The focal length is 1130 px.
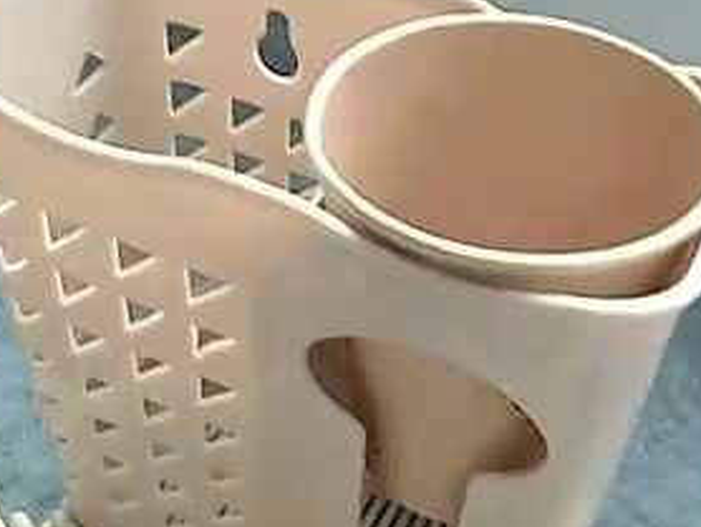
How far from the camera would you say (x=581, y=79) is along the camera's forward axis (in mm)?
226

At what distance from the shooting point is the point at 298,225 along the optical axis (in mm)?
189

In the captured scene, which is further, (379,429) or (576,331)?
(379,429)

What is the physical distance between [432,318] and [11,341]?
224 millimetres

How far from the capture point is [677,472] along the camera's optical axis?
0.346 metres

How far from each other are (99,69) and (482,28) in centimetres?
9.3

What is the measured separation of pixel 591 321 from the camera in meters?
0.174

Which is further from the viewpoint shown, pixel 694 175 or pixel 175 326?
pixel 175 326

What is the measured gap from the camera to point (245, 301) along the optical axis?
8.28 inches

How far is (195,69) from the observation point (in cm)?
27.5

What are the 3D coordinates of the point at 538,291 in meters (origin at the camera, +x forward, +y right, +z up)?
(0.178, 0.030, -0.004)

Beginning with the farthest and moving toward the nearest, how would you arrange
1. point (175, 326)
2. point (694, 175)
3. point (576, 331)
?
point (175, 326)
point (694, 175)
point (576, 331)

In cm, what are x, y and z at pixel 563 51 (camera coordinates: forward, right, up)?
(22.5, 4.2, 4.1)

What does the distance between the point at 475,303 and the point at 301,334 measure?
0.041m

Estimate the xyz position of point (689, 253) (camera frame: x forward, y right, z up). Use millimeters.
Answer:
(183, 55, 2)

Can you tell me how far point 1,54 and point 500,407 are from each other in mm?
121

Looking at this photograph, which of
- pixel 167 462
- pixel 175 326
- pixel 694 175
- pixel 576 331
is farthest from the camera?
pixel 167 462

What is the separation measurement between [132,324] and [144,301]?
0.010 m

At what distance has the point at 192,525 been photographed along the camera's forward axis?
0.283 metres

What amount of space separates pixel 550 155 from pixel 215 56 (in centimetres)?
8.4

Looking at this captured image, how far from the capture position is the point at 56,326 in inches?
9.76

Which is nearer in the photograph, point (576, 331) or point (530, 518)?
point (576, 331)

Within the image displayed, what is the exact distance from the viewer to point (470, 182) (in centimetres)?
24.5
